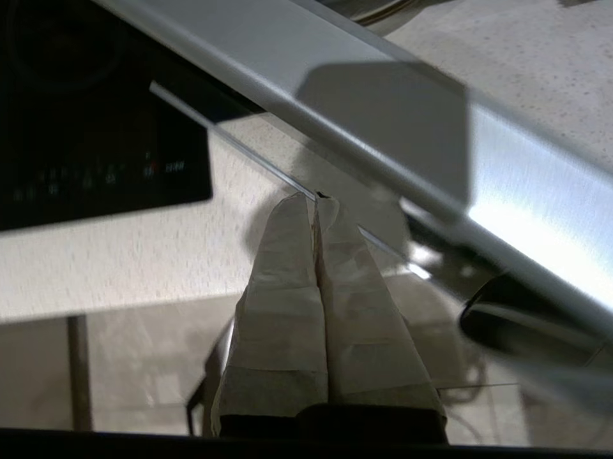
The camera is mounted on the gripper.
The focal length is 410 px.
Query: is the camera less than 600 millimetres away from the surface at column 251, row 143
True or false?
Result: true
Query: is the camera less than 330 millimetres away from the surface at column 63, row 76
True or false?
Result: false
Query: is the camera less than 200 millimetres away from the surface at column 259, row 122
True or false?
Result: false
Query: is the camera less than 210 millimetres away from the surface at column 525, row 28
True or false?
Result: false
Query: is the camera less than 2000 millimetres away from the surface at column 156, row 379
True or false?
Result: true
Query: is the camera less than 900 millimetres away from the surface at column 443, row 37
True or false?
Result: true
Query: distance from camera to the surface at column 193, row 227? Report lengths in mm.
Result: 413 millimetres
